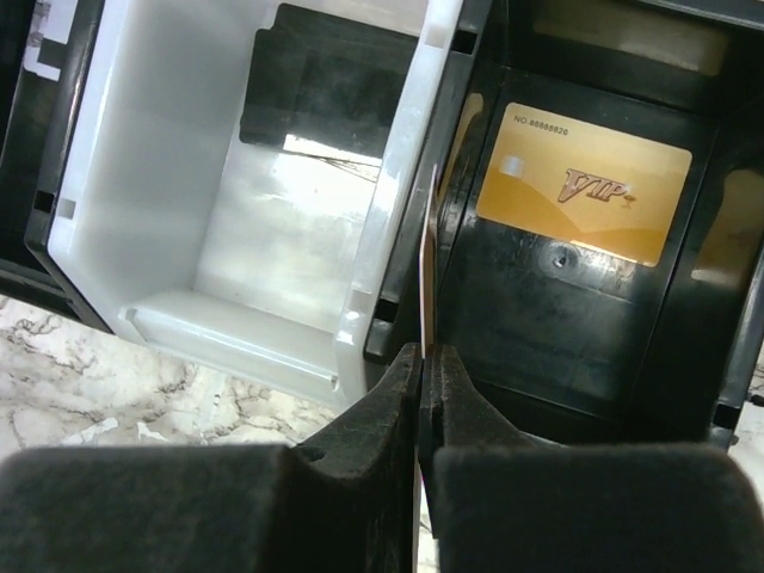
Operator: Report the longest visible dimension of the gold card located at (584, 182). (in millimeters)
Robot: 86
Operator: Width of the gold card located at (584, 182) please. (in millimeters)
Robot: 54
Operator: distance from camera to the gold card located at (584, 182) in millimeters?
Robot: 235
